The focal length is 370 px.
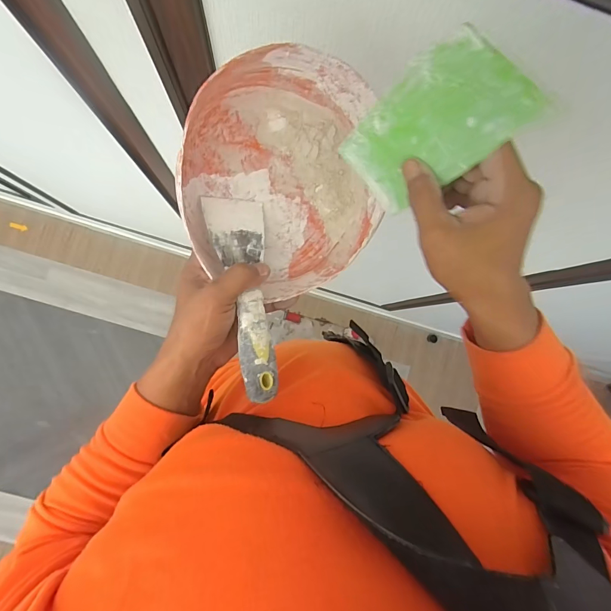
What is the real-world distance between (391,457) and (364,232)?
22.3 centimetres

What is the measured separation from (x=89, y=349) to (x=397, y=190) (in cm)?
266.0

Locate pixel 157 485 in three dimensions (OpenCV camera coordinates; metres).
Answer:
(-0.096, 0.118, 0.239)

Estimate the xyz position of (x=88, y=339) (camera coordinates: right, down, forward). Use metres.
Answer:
(-1.445, 0.224, 2.436)

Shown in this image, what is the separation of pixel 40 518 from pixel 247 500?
0.221 m

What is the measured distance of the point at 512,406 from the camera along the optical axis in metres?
0.323

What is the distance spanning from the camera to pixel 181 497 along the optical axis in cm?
22.1

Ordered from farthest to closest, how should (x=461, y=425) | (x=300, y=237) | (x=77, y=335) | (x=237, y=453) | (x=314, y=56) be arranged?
(x=77, y=335), (x=300, y=237), (x=461, y=425), (x=314, y=56), (x=237, y=453)

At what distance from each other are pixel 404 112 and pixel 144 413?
0.315 meters

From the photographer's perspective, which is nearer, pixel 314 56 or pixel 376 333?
pixel 314 56

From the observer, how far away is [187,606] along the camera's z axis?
6.64 inches

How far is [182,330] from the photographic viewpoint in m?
0.313

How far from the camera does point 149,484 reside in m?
0.243

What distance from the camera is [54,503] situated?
311mm

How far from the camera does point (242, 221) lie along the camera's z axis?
0.352 meters

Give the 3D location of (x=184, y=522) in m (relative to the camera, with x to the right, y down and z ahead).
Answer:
(-0.068, 0.121, 0.205)

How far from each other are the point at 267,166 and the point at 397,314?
1.973m

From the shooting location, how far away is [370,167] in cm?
31.3

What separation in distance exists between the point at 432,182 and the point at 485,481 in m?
0.206

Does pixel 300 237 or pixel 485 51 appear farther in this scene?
pixel 300 237

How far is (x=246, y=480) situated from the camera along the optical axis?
22.6 cm

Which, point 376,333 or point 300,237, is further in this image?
point 376,333

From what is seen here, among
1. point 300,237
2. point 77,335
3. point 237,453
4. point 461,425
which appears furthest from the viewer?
point 77,335
